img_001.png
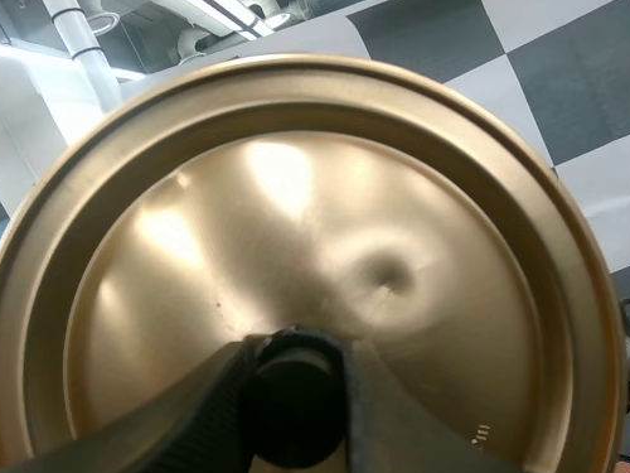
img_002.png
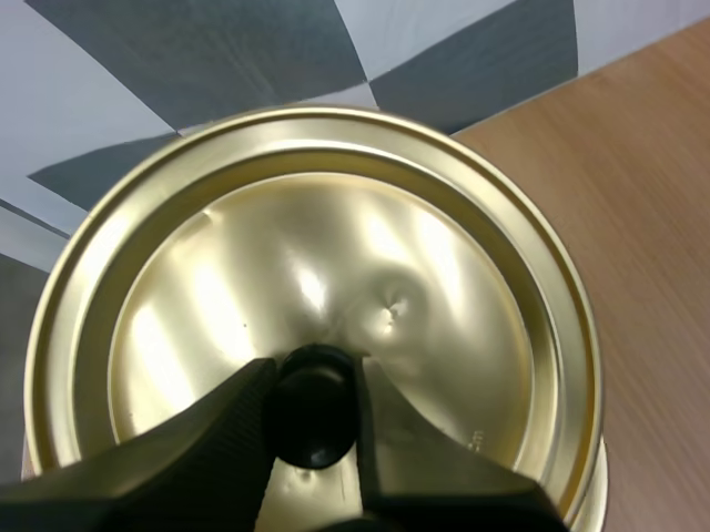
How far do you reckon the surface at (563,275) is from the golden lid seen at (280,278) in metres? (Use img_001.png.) ~0.083 m.
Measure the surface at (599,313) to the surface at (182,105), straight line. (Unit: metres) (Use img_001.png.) ~0.136 m.
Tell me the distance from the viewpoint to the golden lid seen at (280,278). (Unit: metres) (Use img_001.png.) ~0.149 m.
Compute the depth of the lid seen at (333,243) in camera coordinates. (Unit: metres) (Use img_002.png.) ~0.151 m.
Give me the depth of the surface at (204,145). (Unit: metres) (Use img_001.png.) ~0.154 m.
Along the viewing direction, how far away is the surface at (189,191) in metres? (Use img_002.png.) ~0.147 m.
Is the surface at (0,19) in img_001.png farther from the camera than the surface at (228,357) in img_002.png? Yes.
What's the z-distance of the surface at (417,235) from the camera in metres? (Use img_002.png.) ~0.151 m.
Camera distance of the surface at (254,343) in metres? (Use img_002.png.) ~0.148 m.
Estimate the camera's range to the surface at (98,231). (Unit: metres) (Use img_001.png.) ~0.154 m.
